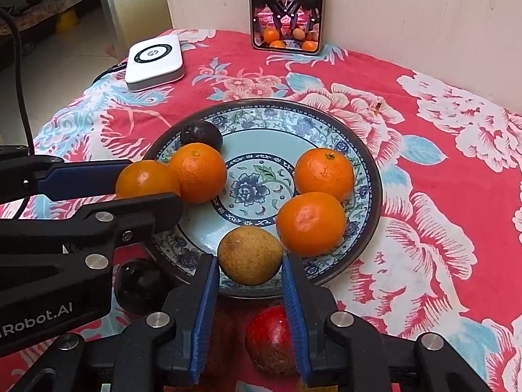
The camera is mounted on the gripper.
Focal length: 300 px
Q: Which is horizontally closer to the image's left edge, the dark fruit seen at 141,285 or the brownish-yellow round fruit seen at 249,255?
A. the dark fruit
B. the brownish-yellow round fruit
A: A. the dark fruit
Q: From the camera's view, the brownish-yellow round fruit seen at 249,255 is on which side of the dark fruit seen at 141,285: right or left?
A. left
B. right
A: B. right
